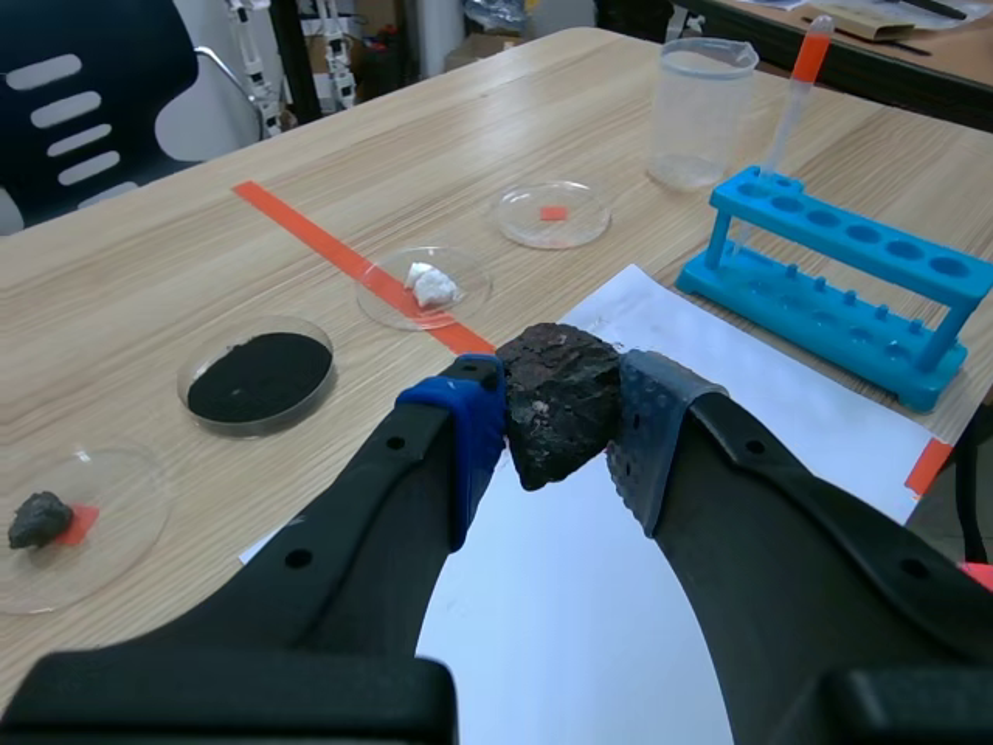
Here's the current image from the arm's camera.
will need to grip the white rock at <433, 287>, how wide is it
1.1 inches

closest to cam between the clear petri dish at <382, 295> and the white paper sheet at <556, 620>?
the white paper sheet

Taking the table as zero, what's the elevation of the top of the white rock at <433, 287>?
0.6 inches

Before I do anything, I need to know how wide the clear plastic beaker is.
2.6 inches

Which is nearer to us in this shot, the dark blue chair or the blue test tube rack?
the blue test tube rack

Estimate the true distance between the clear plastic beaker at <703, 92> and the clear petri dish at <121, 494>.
17.9 inches

